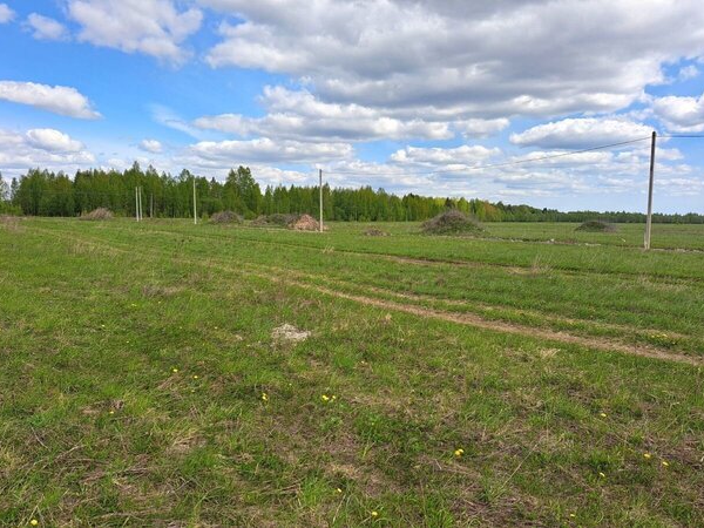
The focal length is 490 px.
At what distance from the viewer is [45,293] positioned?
10649 millimetres

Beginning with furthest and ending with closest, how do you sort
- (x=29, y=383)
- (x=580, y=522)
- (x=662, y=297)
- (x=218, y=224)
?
(x=218, y=224) → (x=662, y=297) → (x=29, y=383) → (x=580, y=522)

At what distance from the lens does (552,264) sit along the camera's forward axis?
17436 mm

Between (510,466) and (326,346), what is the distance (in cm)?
367

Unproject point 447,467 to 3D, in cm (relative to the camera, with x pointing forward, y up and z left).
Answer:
(411, -170, -80)

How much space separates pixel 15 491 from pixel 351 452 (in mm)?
2521

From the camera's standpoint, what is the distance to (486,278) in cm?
1419

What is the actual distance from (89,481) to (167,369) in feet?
8.49

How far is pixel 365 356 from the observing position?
23.1ft

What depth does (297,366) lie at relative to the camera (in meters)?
6.42

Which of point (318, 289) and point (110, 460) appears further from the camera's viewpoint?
point (318, 289)

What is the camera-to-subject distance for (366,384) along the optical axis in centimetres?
594

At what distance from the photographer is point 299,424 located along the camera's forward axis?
4.86 m

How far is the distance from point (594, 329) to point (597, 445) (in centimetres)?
469

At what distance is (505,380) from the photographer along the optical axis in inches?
238

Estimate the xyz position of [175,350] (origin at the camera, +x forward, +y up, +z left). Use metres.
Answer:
(6.94, -1.21, 2.48)

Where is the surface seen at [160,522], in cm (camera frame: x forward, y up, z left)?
(330, -173, 128)

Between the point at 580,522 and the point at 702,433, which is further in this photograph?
the point at 702,433

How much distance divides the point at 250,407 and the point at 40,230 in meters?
35.9

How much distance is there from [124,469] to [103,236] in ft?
99.8

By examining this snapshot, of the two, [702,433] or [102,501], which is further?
[702,433]

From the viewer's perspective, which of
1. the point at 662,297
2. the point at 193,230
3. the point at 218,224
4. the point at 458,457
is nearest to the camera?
the point at 458,457

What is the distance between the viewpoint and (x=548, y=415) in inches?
201
